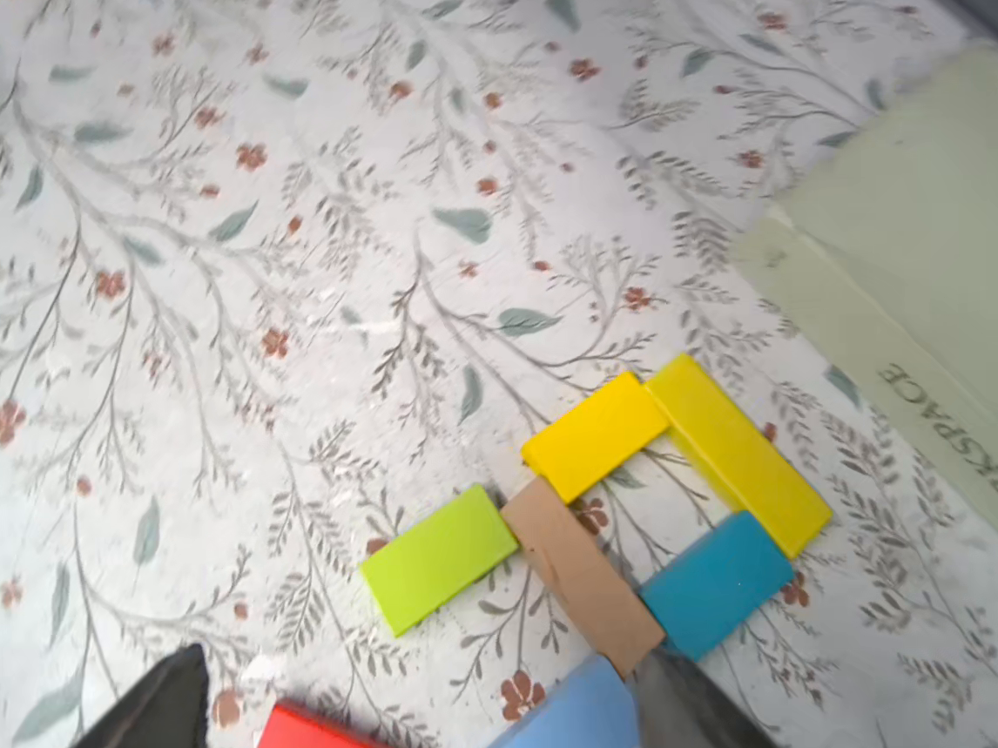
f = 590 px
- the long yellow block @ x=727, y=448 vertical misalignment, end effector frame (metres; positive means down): 0.065
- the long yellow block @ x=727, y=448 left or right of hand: right
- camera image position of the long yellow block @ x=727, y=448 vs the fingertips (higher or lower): higher
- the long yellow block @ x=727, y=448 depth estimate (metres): 0.263
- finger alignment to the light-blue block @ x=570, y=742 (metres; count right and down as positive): [0.051, 0.132]
